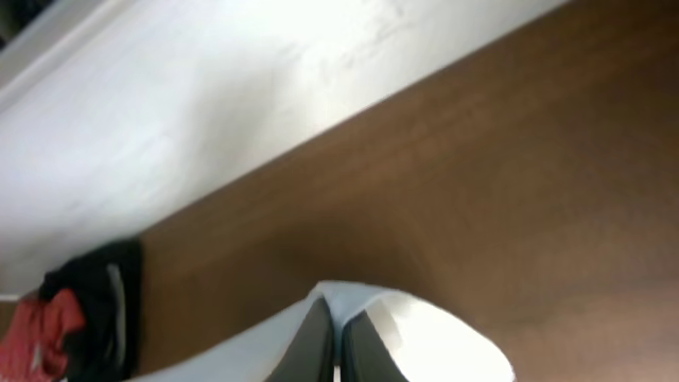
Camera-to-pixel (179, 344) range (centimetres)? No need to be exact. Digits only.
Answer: 66
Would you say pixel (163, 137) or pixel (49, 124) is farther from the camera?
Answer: pixel (163, 137)
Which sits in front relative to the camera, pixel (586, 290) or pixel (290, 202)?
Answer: pixel (586, 290)
